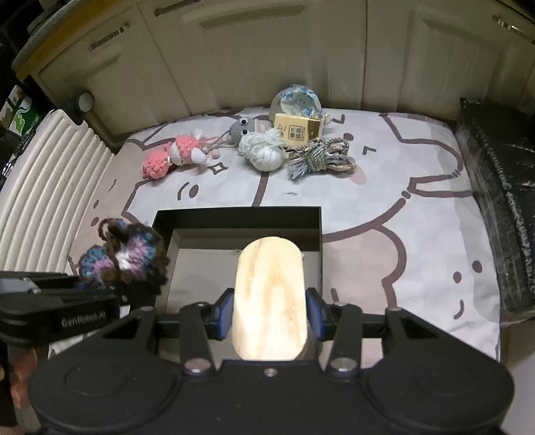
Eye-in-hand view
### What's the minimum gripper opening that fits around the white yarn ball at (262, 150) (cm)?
Around 5.7cm.

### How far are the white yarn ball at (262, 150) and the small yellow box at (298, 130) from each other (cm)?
Around 6.5cm.

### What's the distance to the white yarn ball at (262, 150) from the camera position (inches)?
Around 13.5in.

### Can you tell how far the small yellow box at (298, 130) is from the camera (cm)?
Around 35.5cm.

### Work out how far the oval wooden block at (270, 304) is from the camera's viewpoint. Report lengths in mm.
Around 122mm.

